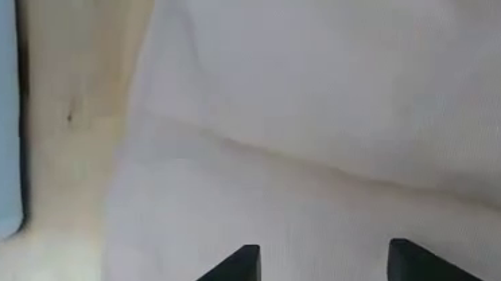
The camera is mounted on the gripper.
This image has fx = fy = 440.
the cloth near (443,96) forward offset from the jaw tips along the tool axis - 2.5 centimetres.
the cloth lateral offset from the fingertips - 3.3 centimetres right.
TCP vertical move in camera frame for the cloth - Up.
